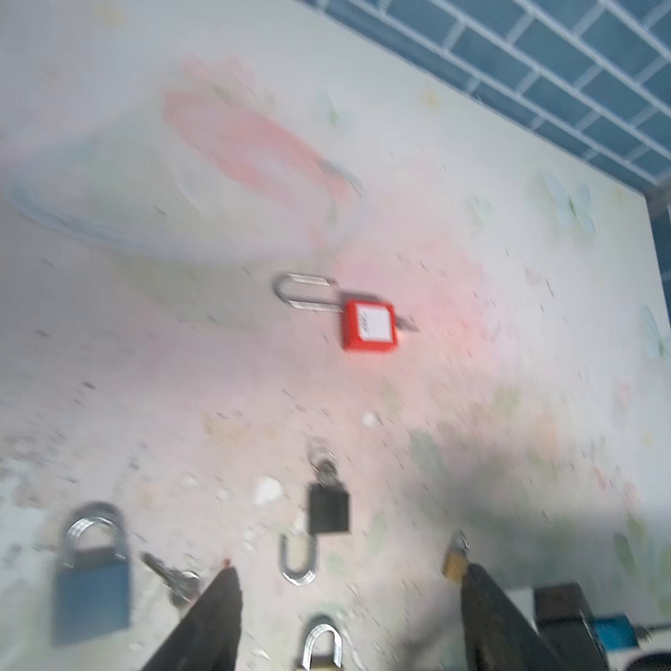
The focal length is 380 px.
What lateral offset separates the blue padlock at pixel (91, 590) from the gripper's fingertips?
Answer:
Left by 14.2 cm
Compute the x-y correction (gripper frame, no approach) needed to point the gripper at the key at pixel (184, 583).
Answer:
Left by 10.2 cm, then down by 13.7 cm
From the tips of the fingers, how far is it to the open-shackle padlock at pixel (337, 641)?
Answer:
22.7 cm
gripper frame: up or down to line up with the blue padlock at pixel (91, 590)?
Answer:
Down
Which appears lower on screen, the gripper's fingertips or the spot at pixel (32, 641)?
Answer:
The spot at pixel (32, 641)
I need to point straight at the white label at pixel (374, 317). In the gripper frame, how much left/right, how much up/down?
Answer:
Right by 2.7 cm, then down by 2.3 cm
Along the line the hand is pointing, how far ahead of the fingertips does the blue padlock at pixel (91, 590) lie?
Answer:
7.7 cm
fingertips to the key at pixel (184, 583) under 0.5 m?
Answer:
Yes
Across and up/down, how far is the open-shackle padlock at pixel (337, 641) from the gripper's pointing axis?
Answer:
Left by 0.5 cm, then down by 20.3 cm
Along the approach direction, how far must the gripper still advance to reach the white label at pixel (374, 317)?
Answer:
24.6 cm
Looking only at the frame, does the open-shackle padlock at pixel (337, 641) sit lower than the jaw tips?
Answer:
Yes
